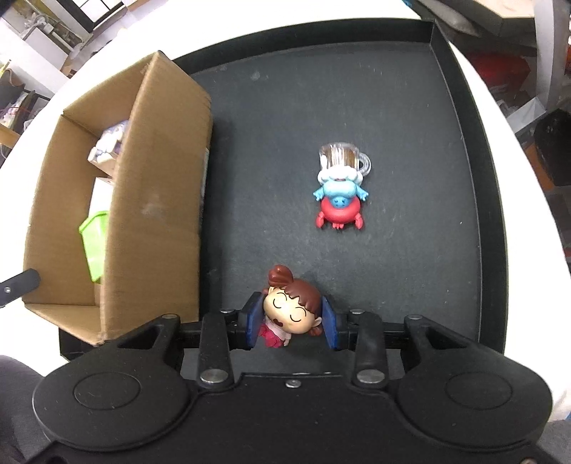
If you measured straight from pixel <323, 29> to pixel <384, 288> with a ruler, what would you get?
Approx. 9.5 inches.

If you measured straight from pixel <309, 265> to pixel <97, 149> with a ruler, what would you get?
Approx. 9.1 inches.

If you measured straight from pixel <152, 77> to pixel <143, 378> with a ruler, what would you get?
Approx. 6.7 inches.

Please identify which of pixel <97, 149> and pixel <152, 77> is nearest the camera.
Pixel <152, 77>.

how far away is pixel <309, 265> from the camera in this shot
Approx. 7.4 inches.

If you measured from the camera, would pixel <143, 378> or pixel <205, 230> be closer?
Pixel <143, 378>.

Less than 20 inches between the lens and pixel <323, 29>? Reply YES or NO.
YES.

